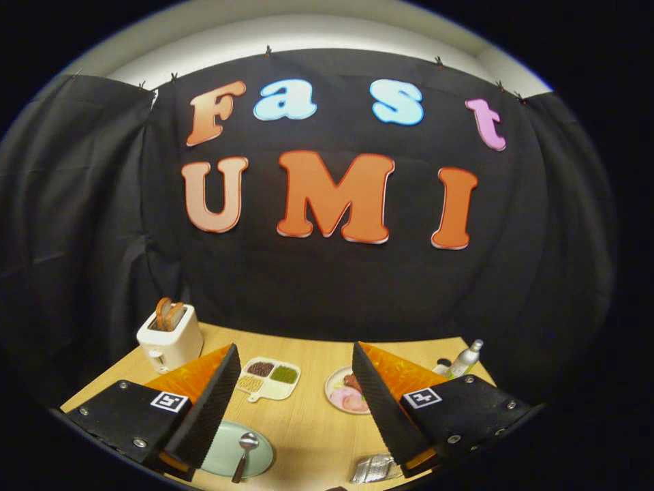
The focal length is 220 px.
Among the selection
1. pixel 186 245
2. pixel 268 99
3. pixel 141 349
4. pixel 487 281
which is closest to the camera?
pixel 141 349

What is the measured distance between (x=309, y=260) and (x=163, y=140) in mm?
903

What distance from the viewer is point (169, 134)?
2.275ft

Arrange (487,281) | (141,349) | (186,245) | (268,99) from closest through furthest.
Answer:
(141,349)
(268,99)
(487,281)
(186,245)

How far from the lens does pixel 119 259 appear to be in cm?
67.0

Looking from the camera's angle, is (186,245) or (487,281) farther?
(186,245)

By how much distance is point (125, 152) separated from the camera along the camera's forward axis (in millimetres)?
597

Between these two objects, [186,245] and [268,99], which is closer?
[268,99]

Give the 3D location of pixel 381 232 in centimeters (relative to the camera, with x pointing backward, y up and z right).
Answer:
(-74.4, 5.0, 18.7)

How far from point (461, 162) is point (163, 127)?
124.4cm

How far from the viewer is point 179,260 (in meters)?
0.898

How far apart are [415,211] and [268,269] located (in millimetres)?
588

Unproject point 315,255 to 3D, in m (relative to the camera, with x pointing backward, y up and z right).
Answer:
(-0.787, -0.040, -0.039)

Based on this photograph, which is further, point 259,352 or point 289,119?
point 289,119

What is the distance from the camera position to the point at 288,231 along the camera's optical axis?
0.774 metres

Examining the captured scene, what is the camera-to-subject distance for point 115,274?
649 mm

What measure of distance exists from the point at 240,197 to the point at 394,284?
2.188ft

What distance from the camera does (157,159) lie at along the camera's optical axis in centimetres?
71.4

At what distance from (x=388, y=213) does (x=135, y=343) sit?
1.328m

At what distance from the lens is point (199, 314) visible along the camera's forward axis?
0.946 meters

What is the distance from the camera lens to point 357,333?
0.843 meters

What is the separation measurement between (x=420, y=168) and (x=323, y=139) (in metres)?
0.347

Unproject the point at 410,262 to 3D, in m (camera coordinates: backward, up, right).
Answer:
(-0.757, -0.067, 0.299)
